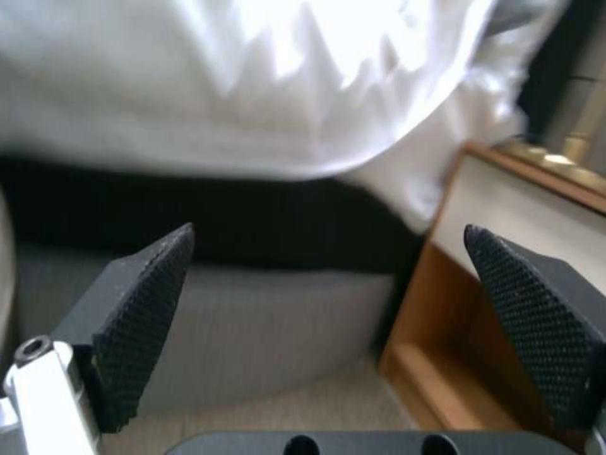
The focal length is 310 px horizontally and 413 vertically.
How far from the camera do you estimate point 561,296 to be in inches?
3.02

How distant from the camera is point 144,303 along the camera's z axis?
0.275 ft

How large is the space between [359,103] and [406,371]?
550 millimetres

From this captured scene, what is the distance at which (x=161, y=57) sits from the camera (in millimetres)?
281

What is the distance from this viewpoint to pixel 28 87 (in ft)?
0.754

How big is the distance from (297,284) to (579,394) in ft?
1.528

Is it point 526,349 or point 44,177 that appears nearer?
point 526,349

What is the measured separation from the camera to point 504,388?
2.598 feet

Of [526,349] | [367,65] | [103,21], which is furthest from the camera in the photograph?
[367,65]

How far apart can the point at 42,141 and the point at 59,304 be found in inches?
5.31

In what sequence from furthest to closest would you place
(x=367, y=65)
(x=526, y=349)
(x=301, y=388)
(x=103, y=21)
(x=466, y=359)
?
1. (x=466, y=359)
2. (x=301, y=388)
3. (x=367, y=65)
4. (x=103, y=21)
5. (x=526, y=349)

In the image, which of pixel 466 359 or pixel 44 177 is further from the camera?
pixel 466 359

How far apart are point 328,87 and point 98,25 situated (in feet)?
0.817

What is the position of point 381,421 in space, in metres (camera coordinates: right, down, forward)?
(0.187, 0.337, 0.709)

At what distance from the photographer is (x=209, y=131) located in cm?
32.2

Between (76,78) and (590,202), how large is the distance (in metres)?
0.641

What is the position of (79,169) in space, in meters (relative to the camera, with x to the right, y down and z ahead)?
(-0.198, -0.040, 0.270)

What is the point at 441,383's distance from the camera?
741 millimetres

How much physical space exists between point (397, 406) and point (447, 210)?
1.280 ft

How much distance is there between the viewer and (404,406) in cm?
75.1

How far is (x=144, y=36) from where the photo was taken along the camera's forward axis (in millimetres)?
269

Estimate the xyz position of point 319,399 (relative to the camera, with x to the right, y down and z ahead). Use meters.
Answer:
(0.038, 0.268, 0.643)
